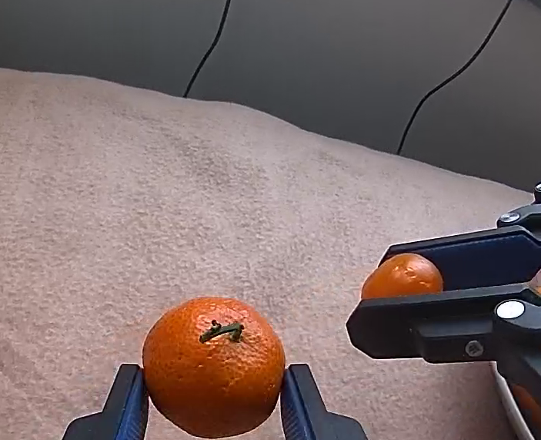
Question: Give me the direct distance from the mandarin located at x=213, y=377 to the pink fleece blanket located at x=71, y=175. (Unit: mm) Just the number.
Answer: 150

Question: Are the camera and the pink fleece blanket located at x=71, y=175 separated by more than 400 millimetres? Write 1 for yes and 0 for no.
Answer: 0

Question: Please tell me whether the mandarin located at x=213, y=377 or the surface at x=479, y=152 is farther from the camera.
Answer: surface at x=479, y=152

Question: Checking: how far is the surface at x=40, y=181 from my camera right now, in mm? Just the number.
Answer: 202

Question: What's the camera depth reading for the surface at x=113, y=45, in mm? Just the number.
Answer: 397

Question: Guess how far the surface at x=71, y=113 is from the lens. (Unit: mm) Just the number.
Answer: 248

